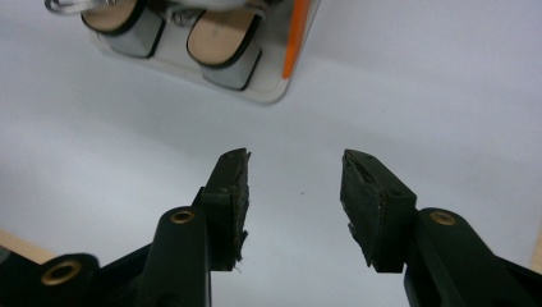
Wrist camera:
Q: Of pixel (x=416, y=256) and pixel (x=131, y=145), which sits deeper in the scene?
A: Pixel (x=131, y=145)
Q: Camera-to-pixel (x=476, y=186) range (mm)?
A: 260 millimeters
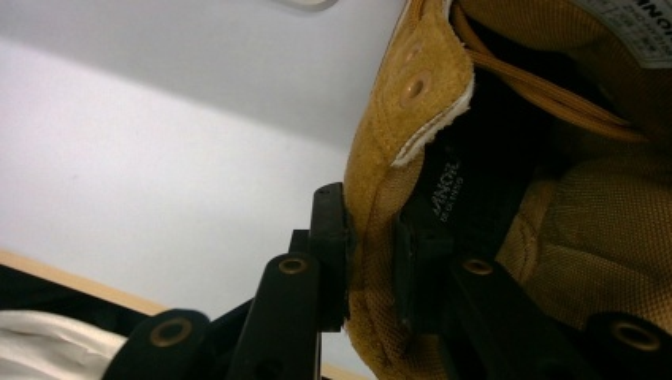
Q: Of pixel (x=165, y=197) and pixel (x=282, y=292), which sits deeper in the scene?
A: Pixel (x=165, y=197)
Q: Camera-to-pixel (x=78, y=151) range (mm)?
A: 245 millimeters
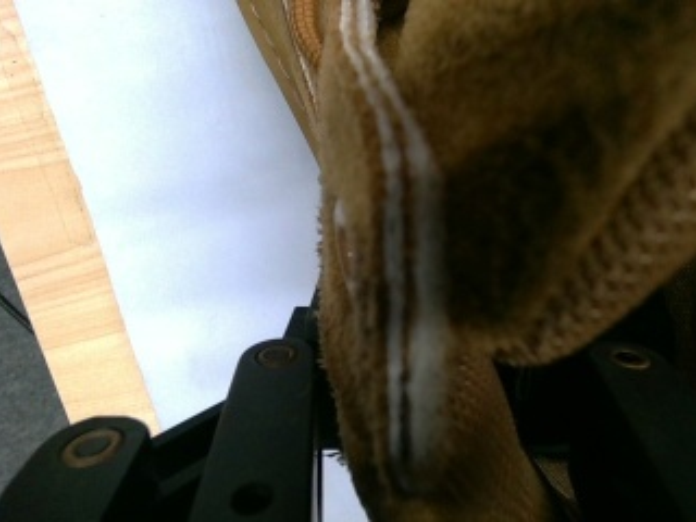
Q: Of pixel (x=103, y=51) and pixel (x=118, y=364), which sits deeper in the scene?
A: Pixel (x=118, y=364)
Q: Camera-to-pixel (x=199, y=190) range (mm)?
A: 183 millimeters
